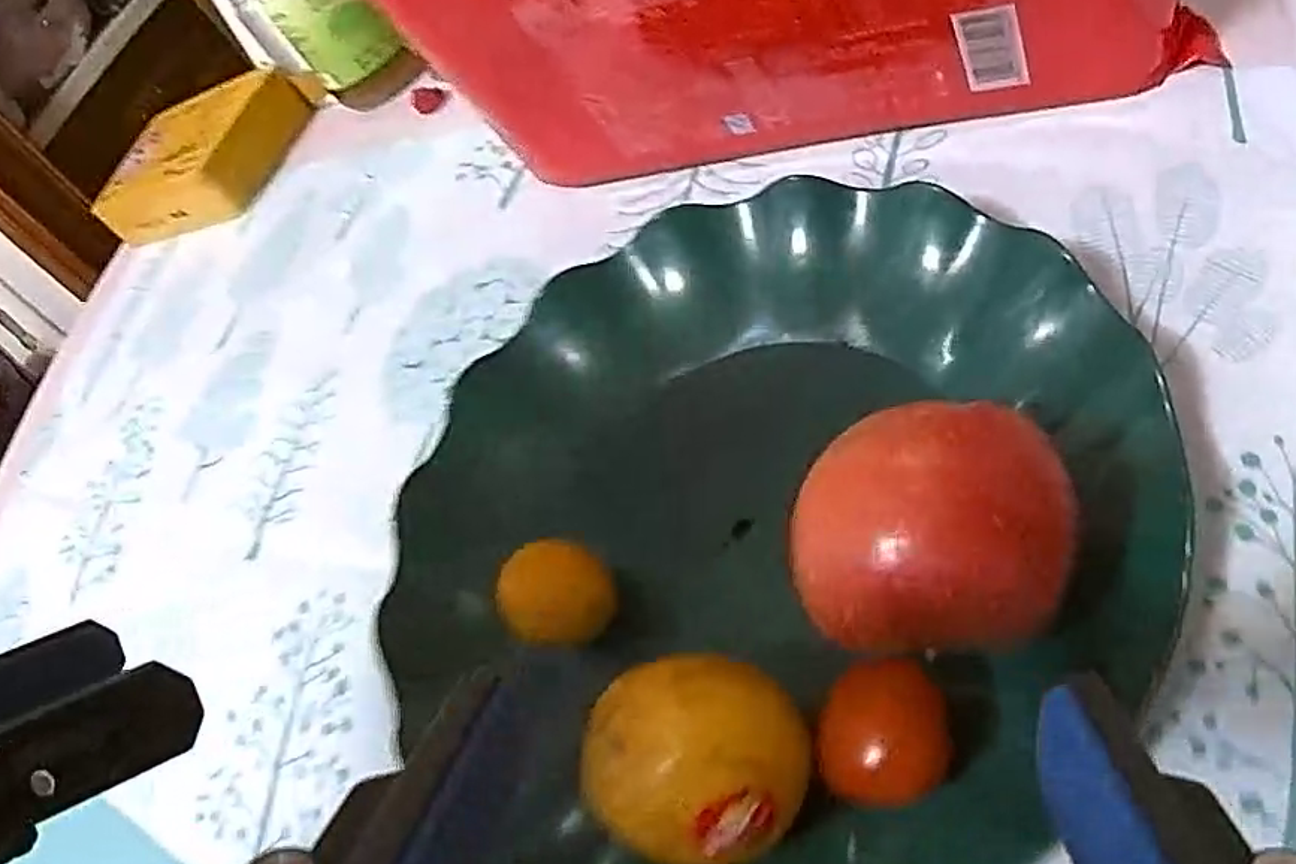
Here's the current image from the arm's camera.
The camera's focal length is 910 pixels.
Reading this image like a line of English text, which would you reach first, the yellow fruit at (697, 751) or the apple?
The yellow fruit.
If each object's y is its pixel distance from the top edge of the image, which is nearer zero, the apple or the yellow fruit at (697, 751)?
The apple.
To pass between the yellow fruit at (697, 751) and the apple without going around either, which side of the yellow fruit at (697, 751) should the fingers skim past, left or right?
Right.
